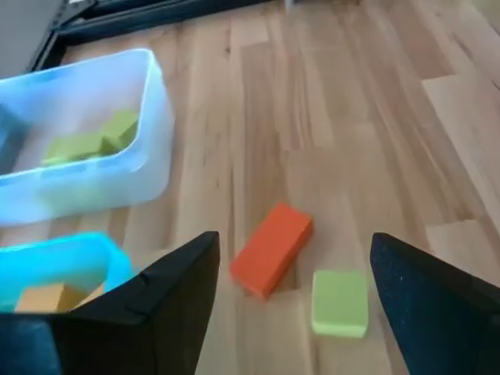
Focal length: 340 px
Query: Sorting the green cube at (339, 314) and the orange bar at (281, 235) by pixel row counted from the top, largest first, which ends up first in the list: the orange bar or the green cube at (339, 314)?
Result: the green cube
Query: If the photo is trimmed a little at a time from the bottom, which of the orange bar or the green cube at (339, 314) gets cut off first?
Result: the green cube
